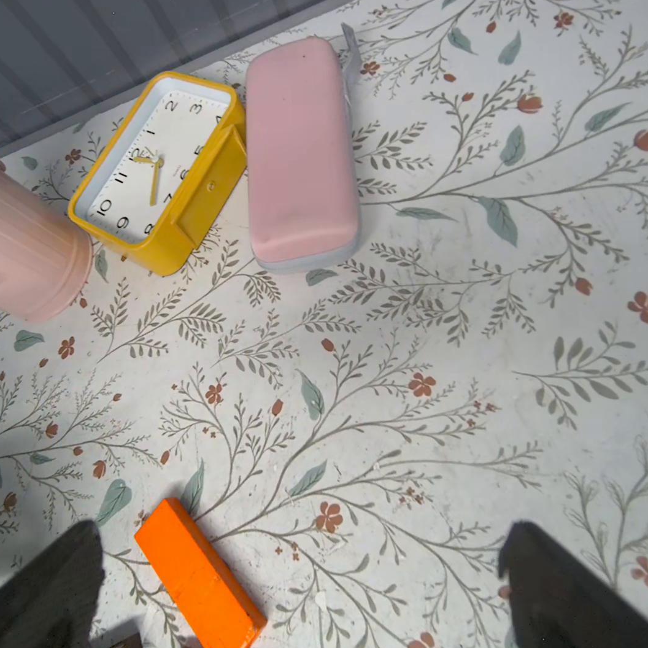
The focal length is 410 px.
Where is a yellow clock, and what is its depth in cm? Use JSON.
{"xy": [149, 199], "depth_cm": 32.5}
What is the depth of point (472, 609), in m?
0.208
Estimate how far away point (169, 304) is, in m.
0.324
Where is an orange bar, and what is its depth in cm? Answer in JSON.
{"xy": [226, 621], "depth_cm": 22.3}
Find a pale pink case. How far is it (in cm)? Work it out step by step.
Pixel: (304, 199)
Edges: (248, 161), (351, 149)
Size in the image = √((351 - 248)² + (161 - 149)²) = 104 px
Actual size ≈ 7.3 cm
Depth = focal length · actual size / size in the image = 410 · 7.3 / 104 = 28.8 cm
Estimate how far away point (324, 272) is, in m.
0.297
